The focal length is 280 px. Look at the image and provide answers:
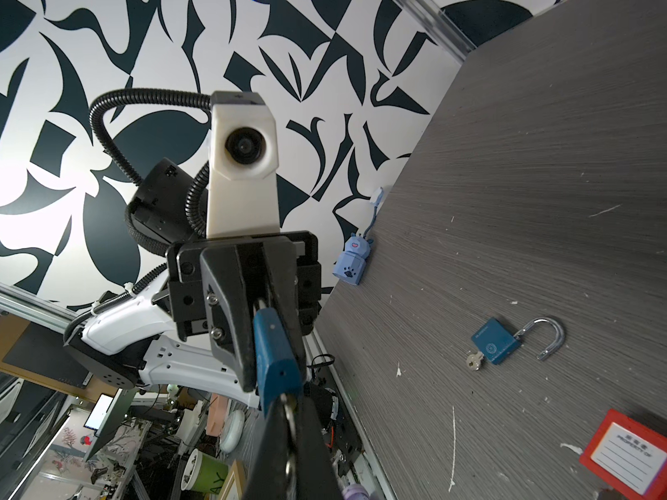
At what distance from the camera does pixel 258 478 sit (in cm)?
6.0

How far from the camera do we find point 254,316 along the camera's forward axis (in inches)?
4.93

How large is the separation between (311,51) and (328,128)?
16.3 centimetres

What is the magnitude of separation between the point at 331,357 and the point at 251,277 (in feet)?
1.552

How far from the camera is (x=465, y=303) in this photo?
40.3cm

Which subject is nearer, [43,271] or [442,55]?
[43,271]

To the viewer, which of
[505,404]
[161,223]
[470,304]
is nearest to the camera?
[161,223]

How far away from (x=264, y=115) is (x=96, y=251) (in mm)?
704

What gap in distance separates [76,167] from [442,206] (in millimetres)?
765

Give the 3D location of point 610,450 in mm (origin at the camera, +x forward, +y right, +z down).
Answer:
(229, 193, 133)

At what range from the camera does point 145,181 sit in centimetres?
20.0

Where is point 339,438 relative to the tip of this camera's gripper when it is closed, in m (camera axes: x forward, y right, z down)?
(0.366, 0.023, 0.235)

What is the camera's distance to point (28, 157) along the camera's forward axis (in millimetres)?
513

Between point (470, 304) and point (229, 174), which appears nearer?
point (229, 174)

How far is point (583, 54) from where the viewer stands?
44.6 cm

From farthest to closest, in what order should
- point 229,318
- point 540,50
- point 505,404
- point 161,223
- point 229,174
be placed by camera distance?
point 540,50
point 505,404
point 161,223
point 229,174
point 229,318

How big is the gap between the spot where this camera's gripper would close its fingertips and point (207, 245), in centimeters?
10.6

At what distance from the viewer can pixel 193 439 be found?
3.428 feet

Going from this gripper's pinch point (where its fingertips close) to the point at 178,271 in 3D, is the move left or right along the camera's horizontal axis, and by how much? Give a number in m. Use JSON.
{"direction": "left", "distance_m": 0.077}

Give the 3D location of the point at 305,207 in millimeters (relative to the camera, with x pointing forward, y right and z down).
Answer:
(741, -79, -105)

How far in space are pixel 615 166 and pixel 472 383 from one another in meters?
0.261

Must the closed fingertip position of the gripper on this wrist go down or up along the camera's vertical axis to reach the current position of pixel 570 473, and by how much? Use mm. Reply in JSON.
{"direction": "down", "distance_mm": 116}

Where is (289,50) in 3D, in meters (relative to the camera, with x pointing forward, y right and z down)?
(0.645, -0.106, -0.433)

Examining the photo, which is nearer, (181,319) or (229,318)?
(229,318)

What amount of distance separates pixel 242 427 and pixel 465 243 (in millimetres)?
740

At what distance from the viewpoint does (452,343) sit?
391 millimetres

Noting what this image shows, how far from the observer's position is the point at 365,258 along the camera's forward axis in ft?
2.186
